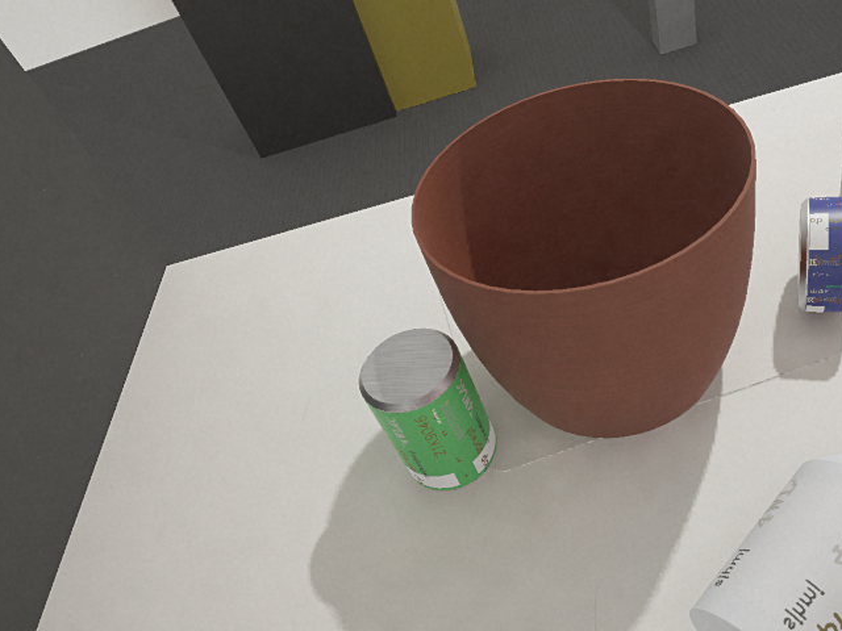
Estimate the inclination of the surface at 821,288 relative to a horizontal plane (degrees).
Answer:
81
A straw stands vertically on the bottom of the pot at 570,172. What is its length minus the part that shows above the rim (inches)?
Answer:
7.1
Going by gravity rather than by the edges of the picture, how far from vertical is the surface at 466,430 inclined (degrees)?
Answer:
0
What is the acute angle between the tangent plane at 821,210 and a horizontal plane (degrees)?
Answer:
1
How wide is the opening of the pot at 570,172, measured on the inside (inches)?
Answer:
8.4
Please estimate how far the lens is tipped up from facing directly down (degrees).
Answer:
48
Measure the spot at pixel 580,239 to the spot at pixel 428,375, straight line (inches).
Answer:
8.7
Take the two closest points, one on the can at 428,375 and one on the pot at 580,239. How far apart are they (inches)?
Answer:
0.3
